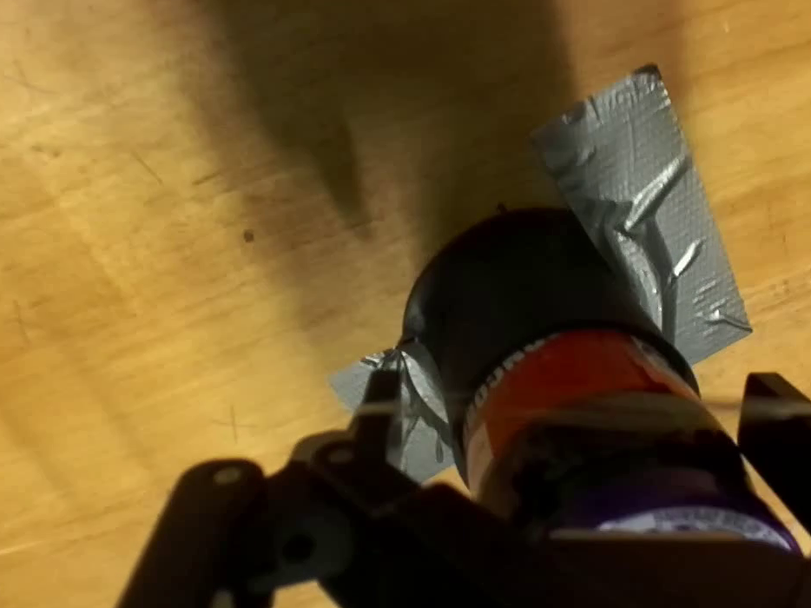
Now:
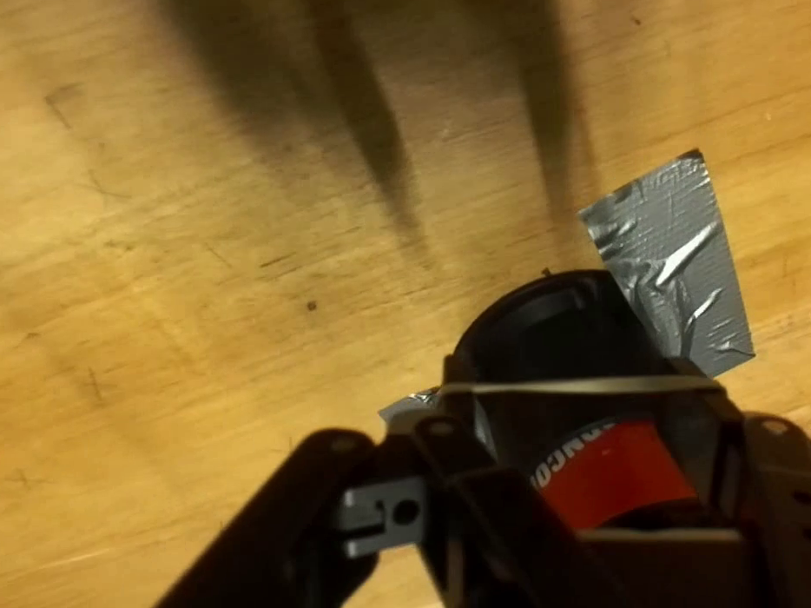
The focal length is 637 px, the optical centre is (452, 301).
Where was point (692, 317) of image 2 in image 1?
[671, 275]
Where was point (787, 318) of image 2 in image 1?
[783, 283]
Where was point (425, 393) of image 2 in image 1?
[378, 357]
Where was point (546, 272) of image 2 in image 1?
[501, 207]
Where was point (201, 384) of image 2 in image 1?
[133, 328]
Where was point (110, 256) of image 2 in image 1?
[36, 163]
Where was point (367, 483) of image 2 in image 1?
on the gripper
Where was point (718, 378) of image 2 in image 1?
[711, 360]
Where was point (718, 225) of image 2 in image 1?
[687, 158]
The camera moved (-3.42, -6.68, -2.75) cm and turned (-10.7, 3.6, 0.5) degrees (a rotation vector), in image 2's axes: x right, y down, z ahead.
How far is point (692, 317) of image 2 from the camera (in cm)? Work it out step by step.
Same point in image 1: (671, 275)
Lens distortion: small
With the camera's turn undone = (671, 275) rotated by (10.7, -3.6, -0.5) degrees = (631, 153)
Shift in y = 153 - 317 = -164 px
Pixels from centre = 153 - 301 = -148 px
Depth = (focal length * move down - pixels from centre * move ahead) / shift = (637 * (-6.68) - (-148) * (-2.75)) / (-164) = (-4255.16 - 407) / (-164) = -4662.16 / (-164) = 28.4 cm
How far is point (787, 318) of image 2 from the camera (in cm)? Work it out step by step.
Same point in image 1: (783, 283)
Lens distortion: small
With the camera's turn undone = (783, 283) rotated by (10.7, -3.6, -0.5) degrees = (740, 162)
Shift in y = 162 - 318 = -156 px
Pixels from centre = 162 - 301 = -139 px
Depth = (focal length * move down - pixels from centre * move ahead) / shift = (637 * (-6.68) - (-139) * (-2.75)) / (-156) = (-4255.16 - 382.25) / (-156) = -4637.41 / (-156) = 29.7 cm
